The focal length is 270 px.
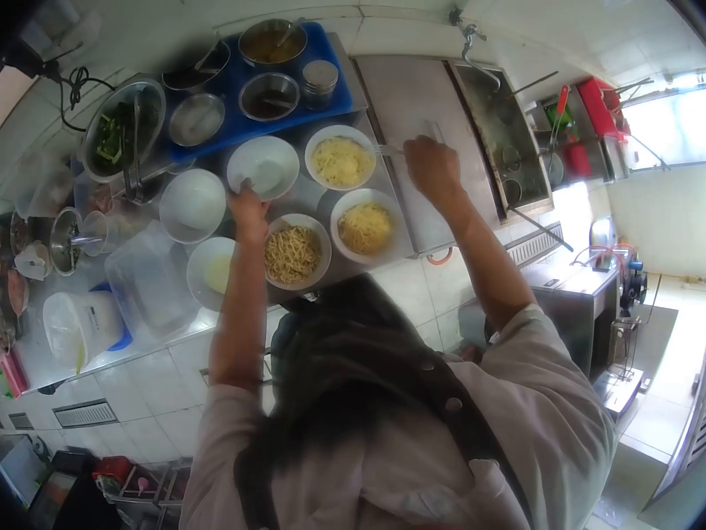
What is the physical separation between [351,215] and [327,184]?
0.278 feet

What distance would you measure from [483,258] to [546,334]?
5.85 inches

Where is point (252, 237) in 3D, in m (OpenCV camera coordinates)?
(-0.164, -0.045, 0.419)

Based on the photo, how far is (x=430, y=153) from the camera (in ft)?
1.275

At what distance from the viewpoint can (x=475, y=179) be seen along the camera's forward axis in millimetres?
724

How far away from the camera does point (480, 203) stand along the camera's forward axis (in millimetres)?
736

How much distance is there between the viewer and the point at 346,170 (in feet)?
1.837

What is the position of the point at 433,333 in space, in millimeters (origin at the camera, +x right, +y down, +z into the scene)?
(534, 455, 1712)

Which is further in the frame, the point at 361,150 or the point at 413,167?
the point at 361,150

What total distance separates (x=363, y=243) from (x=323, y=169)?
18.4 cm

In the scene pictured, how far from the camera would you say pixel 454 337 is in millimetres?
1725

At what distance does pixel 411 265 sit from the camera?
1.646 metres

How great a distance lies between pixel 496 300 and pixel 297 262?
381 mm

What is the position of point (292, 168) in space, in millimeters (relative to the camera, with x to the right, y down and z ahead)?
(-135, -211, 561)

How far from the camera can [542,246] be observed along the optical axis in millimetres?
2028

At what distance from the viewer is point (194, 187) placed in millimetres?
481

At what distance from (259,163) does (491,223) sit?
0.664 m

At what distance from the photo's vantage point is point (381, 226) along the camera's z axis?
0.592 meters

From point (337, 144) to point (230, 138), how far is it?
0.227 meters

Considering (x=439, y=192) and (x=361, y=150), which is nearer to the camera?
(x=439, y=192)
